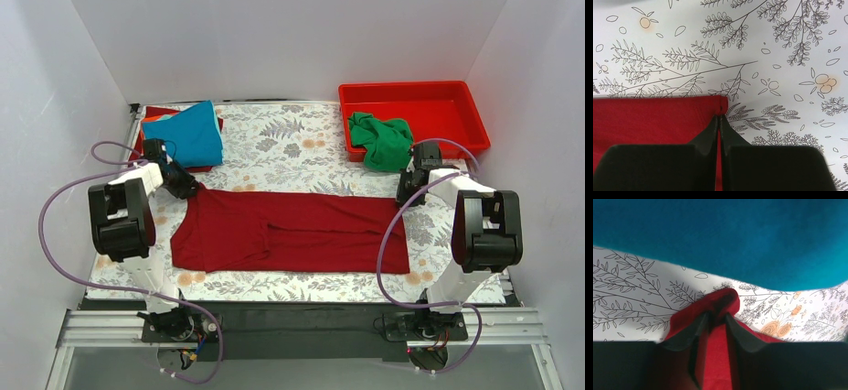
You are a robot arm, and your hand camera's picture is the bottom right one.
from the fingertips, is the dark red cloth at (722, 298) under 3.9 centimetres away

yep

